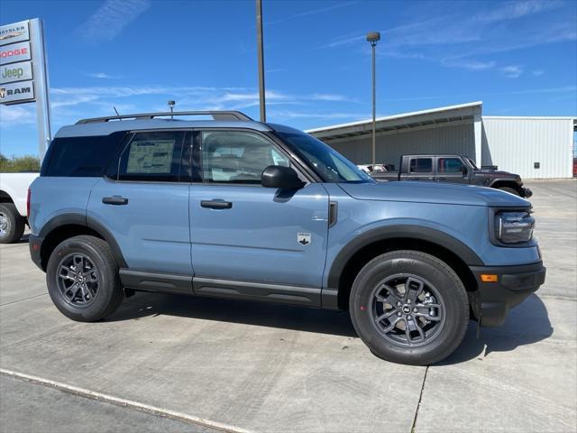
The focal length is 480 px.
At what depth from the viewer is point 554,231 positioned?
34.7 ft

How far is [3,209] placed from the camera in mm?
10039

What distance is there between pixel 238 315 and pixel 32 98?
15917mm

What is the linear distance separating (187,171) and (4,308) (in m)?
2.84

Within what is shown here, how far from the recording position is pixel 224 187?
4102 millimetres

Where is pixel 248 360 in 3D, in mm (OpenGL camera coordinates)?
(-315, -1130, -3781)

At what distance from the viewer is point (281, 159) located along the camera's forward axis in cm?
403

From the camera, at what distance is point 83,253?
4672 mm

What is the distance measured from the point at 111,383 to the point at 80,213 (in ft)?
6.16

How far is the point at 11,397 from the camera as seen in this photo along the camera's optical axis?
3256mm

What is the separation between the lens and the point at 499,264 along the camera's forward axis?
134 inches

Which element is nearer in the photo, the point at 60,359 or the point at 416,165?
the point at 60,359

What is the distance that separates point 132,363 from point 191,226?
1197mm

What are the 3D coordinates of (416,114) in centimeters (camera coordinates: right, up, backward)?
(886, 705, -3316)

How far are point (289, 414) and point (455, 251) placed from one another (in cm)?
161

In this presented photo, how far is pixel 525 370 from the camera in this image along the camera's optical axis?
3.54 metres

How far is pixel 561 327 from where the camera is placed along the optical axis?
4.46 meters

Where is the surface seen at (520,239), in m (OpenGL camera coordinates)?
(1.70, -0.17, -3.53)

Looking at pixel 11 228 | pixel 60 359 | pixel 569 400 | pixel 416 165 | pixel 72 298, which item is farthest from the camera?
pixel 416 165

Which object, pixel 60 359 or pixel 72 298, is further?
pixel 72 298

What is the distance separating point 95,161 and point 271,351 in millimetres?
2528

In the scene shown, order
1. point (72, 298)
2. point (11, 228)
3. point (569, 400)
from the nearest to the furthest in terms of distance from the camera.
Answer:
point (569, 400) → point (72, 298) → point (11, 228)

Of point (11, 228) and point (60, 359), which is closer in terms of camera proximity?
point (60, 359)
